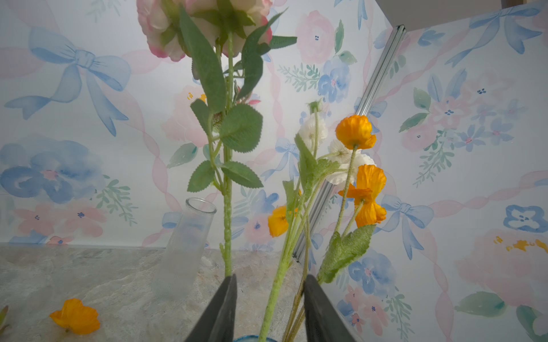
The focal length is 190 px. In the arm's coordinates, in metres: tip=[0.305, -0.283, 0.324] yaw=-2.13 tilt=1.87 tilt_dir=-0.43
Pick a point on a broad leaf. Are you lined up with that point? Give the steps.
Broad leaf: at (238, 171)
Spot straight below the gripper: below the picture
Gap right in the picture ≈ -0.038 m
Gap up in the picture ≈ 0.051 m
Picture right, in the arm's axes = (cos(yaw), sin(yaw)) = (cos(-2.13), sin(-2.13)) = (-0.531, -0.848)
Picture up, in the arm's axes = (-sin(yaw), cos(yaw)) = (0.848, -0.531)
Move = gap right * picture right + gap up * picture up = -0.038 * (-0.531, -0.848) + 0.051 * (0.848, -0.531) = (0.063, 0.005) m
Target = tip + move = (0.305, -0.283) + (0.063, 0.005) = (0.368, -0.278) m
Length of the move = sqrt(0.063^2 + 0.005^2) = 0.063 m
Lined up (within 0.02 m)? 0.063 >= 0.02, so no
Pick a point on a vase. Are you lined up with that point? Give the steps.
Vase: at (172, 282)
Spot straight below the gripper: below the picture
Gap right in the picture ≈ -0.110 m
Gap up in the picture ≈ 0.311 m
Picture right, in the arm's axes = (cos(yaw), sin(yaw)) = (cos(-2.13), sin(-2.13)) = (-0.531, -0.848)
Picture up, in the arm's axes = (-sin(yaw), cos(yaw)) = (0.848, -0.531)
Move = gap right * picture right + gap up * picture up = -0.110 * (-0.531, -0.848) + 0.311 * (0.848, -0.531) = (0.322, -0.072) m
Target = tip + move = (0.305, -0.283) + (0.322, -0.072) = (0.627, -0.355) m
Length of the move = sqrt(0.322^2 + (-0.072)^2) = 0.330 m
Lined up (within 0.02 m)? 0.330 >= 0.02, so no
